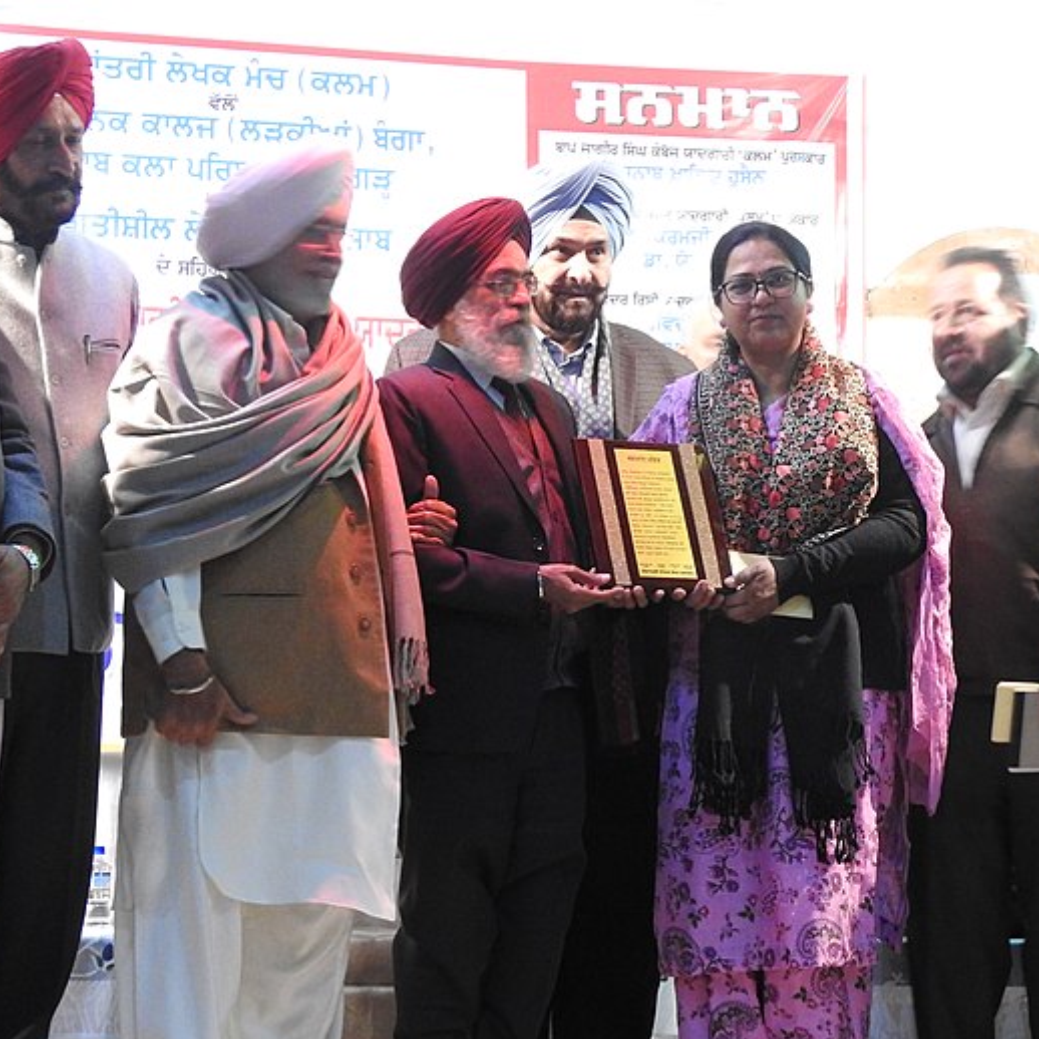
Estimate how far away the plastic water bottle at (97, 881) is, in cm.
499.6
